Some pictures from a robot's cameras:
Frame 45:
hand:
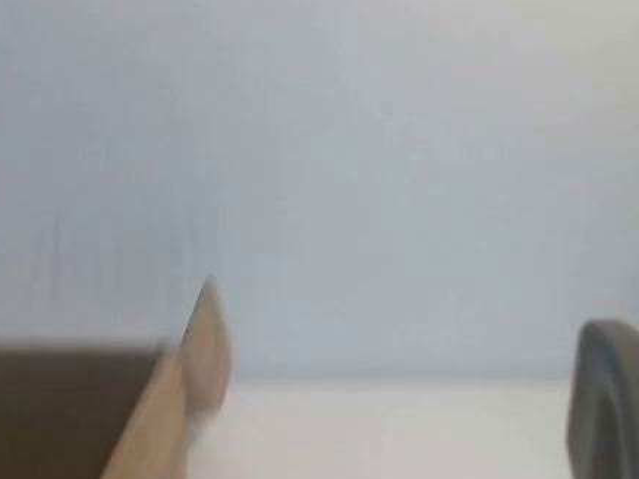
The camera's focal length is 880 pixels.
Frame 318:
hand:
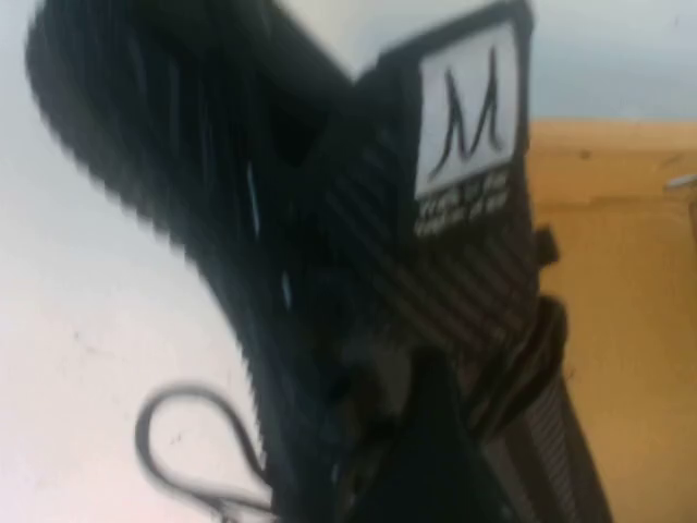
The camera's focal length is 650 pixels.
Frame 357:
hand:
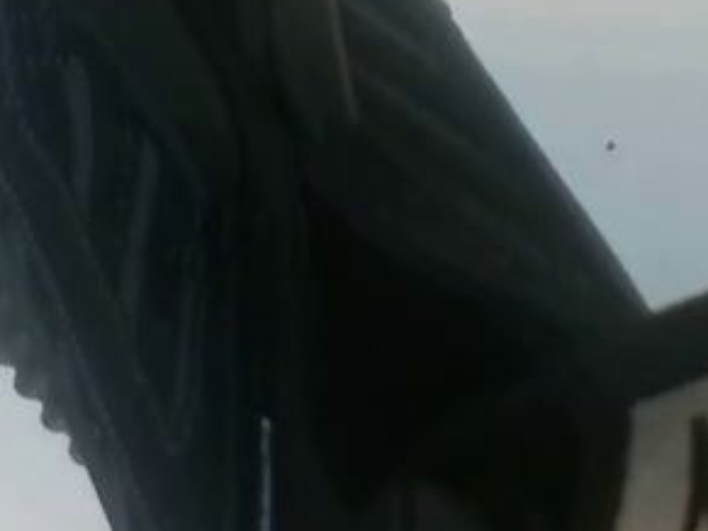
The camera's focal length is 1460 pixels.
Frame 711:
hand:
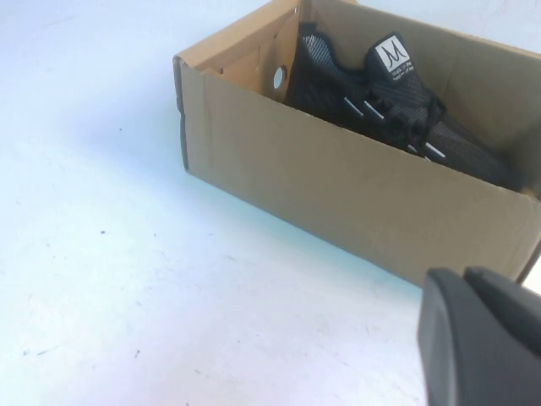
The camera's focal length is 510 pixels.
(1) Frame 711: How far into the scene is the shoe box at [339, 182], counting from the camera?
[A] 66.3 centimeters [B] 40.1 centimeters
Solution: [B]
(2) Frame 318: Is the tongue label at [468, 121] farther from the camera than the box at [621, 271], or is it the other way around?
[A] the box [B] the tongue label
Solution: [A]
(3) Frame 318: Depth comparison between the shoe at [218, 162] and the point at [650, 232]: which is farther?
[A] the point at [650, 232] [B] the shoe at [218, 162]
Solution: [A]
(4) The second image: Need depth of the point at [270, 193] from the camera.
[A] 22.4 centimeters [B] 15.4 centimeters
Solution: [B]
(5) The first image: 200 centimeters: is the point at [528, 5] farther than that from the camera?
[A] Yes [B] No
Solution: [B]
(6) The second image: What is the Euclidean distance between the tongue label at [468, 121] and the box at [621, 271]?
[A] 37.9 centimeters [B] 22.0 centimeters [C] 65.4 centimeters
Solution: [A]
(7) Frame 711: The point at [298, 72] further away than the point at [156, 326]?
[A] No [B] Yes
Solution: [B]
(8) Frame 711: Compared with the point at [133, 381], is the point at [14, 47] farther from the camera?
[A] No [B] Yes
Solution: [B]
